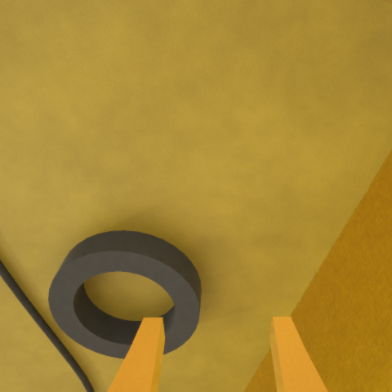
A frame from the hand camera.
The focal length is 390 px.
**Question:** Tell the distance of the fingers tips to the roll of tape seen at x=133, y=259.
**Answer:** The gap is 5.7 inches.

